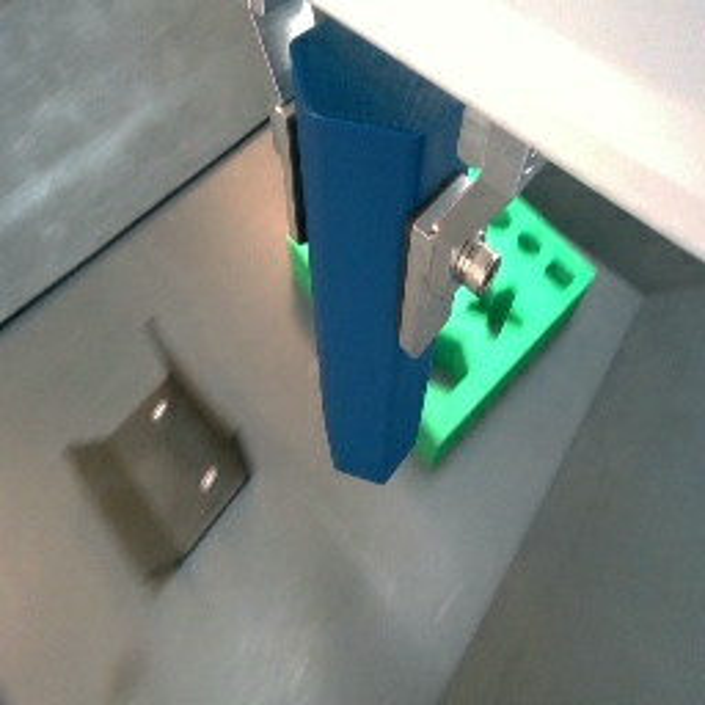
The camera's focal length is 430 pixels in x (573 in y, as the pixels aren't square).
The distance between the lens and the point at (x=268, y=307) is 18.8 in.
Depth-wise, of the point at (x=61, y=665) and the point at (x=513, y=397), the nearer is the point at (x=61, y=665).
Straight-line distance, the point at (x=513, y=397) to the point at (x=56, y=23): 22.9 in.
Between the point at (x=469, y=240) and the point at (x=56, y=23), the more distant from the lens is the point at (x=56, y=23).
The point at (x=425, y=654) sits 13.4 in from the camera.
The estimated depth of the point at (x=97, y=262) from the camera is 19.7 in.
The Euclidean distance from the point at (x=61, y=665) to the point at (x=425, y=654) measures 11.2 in.
